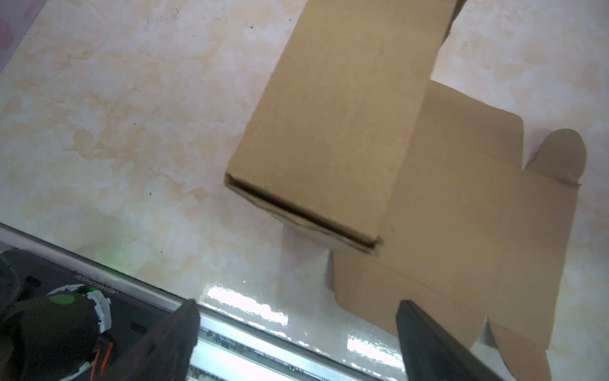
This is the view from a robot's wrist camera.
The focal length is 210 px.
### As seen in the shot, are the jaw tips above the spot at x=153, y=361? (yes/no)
yes

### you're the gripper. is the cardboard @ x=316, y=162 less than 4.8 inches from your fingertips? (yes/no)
yes

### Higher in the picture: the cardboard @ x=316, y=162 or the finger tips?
the cardboard @ x=316, y=162

